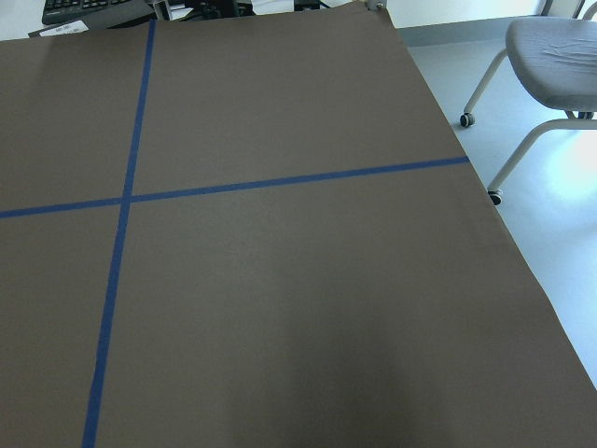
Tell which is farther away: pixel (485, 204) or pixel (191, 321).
pixel (485, 204)

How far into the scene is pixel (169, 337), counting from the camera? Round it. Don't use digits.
thirty-eight centimetres

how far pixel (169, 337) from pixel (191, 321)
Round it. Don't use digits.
two centimetres

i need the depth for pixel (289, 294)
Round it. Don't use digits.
forty-one centimetres

